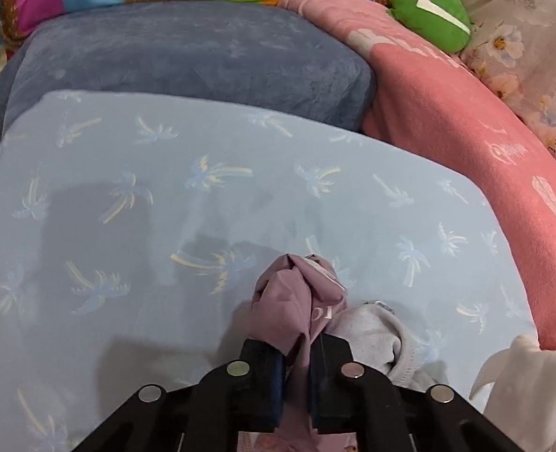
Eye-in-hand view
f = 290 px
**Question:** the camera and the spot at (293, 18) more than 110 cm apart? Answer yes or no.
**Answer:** no

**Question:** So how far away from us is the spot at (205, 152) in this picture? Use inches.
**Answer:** 9.9 in

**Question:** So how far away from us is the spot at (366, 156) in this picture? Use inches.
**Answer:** 12.3 in

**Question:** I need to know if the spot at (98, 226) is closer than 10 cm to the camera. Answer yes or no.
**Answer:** no

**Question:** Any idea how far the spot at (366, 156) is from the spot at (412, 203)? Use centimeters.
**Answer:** 7.5 cm

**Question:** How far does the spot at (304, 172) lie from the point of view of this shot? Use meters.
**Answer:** 0.267 m

